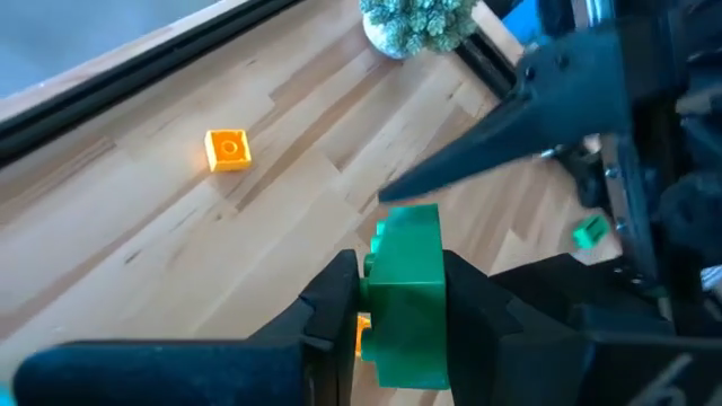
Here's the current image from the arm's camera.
Which way the studded orange-yellow block located at (227, 141) moves to reach the green block located at (592, 229), left or right in the image: right.
Pushing the studded orange-yellow block located at (227, 141) to the green block located at (592, 229) moves it, in depth from the camera, farther
The vertical direction in the picture that takes the studded orange-yellow block located at (227, 141) to the green block located at (592, 229) is down.
